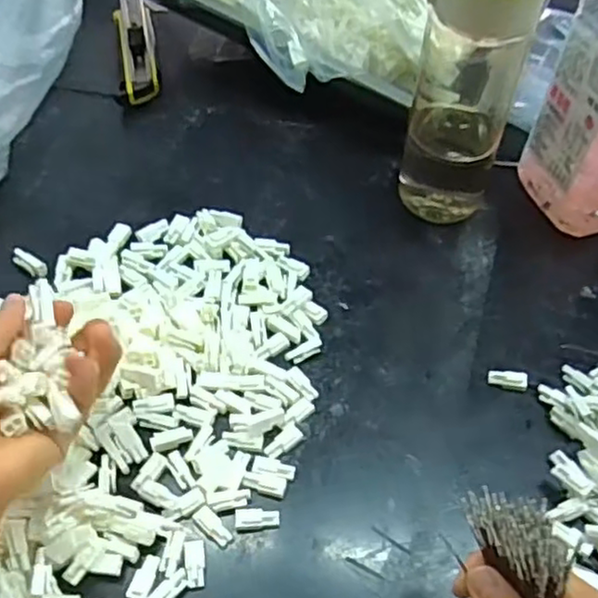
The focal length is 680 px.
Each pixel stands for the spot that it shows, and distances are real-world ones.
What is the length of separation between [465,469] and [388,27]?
363 millimetres

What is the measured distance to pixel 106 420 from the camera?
1.358 ft

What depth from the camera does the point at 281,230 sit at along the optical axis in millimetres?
532

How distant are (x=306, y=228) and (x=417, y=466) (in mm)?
214

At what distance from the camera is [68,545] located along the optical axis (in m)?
0.350

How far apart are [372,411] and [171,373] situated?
130 mm

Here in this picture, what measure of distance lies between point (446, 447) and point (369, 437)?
0.161ft

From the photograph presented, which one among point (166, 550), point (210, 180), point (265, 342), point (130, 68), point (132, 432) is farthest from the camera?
point (130, 68)

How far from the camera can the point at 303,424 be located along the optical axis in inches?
16.44

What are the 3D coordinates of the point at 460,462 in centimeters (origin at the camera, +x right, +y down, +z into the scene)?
(10.1, 10.2, 40.5)

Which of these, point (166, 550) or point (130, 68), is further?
point (130, 68)

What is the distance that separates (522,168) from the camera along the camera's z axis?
0.560m

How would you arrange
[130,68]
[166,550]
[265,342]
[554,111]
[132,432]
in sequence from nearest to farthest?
[166,550]
[132,432]
[265,342]
[554,111]
[130,68]

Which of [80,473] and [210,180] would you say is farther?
[210,180]

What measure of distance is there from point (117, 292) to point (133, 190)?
11.3 centimetres

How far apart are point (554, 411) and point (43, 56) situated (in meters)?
0.482

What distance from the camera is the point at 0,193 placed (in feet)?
1.806

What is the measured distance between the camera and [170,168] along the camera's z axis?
0.575 m

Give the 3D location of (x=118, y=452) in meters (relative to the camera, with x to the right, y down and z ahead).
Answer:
(-0.107, 0.092, 0.400)

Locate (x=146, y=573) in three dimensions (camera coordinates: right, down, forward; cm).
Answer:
(-8.3, 14.9, 35.6)

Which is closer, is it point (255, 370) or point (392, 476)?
point (392, 476)

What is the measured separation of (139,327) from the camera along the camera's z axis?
449 mm

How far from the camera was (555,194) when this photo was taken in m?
0.525
